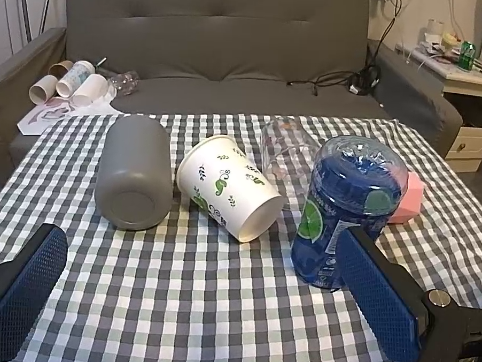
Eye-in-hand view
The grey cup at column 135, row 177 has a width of 7 cm.
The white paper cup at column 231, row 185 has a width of 6 cm.
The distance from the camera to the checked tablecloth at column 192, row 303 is 23 cm.
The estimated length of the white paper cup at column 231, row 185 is 10 cm.
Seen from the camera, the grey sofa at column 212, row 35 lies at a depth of 113 cm.
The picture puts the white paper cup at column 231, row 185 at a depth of 27 cm.
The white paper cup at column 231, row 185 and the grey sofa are 95 cm apart.
